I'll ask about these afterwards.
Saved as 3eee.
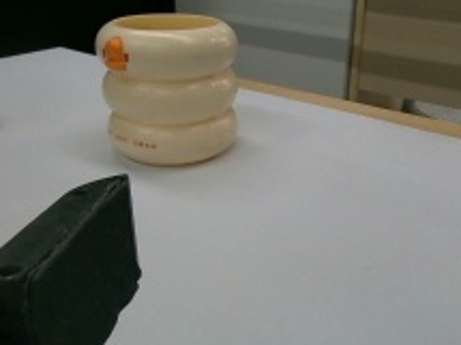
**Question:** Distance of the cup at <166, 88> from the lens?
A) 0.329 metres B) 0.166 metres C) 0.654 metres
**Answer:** A) 0.329 metres

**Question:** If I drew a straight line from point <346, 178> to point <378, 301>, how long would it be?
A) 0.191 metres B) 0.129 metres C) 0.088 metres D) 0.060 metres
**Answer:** B) 0.129 metres

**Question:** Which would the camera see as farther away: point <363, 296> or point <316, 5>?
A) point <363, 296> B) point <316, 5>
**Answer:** B) point <316, 5>

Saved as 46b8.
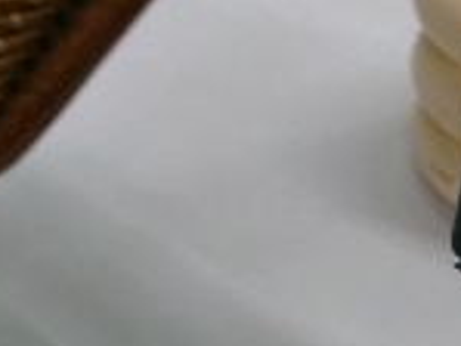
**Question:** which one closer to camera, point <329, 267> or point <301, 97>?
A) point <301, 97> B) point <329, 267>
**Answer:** B) point <329, 267>

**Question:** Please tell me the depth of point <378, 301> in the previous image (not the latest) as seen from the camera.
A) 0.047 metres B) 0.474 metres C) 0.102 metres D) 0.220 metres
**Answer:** D) 0.220 metres

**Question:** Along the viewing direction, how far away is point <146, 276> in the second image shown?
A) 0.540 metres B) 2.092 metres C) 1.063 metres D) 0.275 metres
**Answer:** D) 0.275 metres

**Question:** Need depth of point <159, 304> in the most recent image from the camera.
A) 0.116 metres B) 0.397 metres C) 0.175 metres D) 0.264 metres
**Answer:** D) 0.264 metres

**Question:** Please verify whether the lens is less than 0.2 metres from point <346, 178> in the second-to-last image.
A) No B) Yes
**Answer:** A) No

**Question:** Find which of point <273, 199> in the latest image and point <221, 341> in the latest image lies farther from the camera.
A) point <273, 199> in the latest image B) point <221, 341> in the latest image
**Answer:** A) point <273, 199> in the latest image

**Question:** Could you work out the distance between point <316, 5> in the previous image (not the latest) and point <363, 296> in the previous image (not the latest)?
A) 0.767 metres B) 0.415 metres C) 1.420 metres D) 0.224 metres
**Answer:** C) 1.420 metres

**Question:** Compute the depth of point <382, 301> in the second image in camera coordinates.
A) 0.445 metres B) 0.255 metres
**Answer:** B) 0.255 metres

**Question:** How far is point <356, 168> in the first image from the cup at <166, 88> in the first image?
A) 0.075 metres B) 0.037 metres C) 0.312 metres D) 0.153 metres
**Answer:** D) 0.153 metres

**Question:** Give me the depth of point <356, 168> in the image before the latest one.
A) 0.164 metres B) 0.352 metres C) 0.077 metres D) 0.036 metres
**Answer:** B) 0.352 metres

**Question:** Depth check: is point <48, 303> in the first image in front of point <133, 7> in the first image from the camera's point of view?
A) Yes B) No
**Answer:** A) Yes

